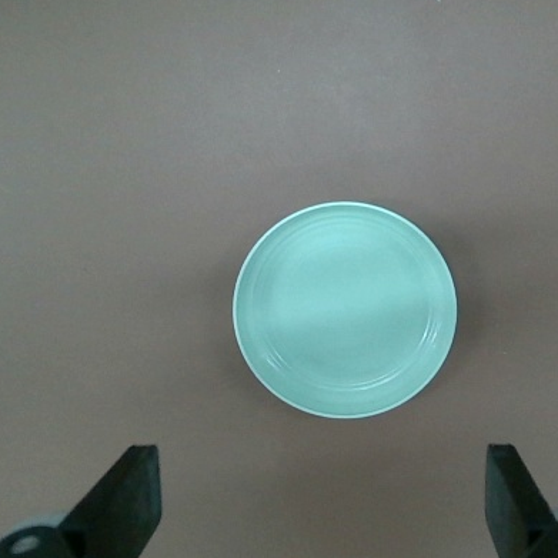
How much reach is still needed along the approach axis to get level with the green plate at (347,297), in cm? Answer in JSON.
Answer:
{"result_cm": 34.5}
